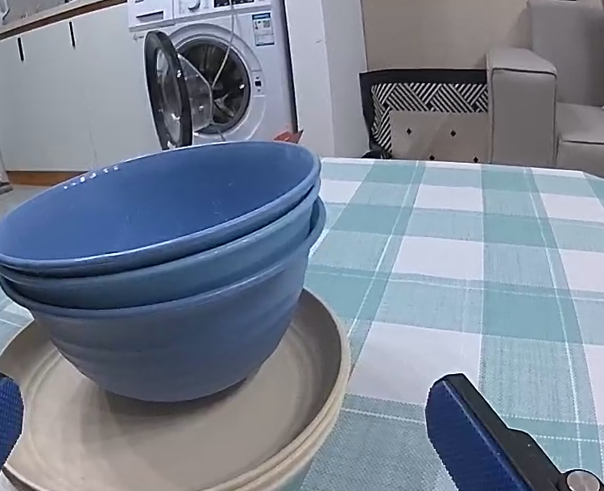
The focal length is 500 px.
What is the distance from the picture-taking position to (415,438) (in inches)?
9.34

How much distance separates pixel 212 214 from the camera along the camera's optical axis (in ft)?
0.980

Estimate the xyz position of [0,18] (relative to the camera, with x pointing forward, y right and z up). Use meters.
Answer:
(2.066, -1.562, 1.230)

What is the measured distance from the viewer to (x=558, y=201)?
51.1 cm

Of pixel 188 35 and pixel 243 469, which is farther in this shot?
pixel 188 35

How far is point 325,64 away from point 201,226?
137.8 cm

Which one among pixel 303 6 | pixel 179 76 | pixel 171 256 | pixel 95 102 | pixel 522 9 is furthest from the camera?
pixel 95 102

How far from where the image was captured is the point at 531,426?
23.3cm

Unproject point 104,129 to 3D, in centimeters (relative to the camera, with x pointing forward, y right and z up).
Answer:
(204.6, -87.5, 52.5)

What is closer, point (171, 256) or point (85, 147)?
point (171, 256)

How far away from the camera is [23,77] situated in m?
2.092

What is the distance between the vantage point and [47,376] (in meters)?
0.261

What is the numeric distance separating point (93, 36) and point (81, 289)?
2.075 m

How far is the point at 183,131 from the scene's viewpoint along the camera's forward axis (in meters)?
1.430

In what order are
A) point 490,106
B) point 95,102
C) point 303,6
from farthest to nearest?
point 95,102 → point 303,6 → point 490,106

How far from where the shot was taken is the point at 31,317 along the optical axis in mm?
359

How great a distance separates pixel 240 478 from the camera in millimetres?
169

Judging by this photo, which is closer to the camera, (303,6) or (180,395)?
(180,395)

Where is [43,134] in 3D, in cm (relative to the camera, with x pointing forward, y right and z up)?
(220.7, -128.9, 56.9)

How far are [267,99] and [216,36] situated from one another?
28.3 cm

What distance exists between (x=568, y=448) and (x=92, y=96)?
2.205 m

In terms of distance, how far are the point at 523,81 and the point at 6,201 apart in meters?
2.335

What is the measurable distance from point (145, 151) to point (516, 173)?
1.726 m
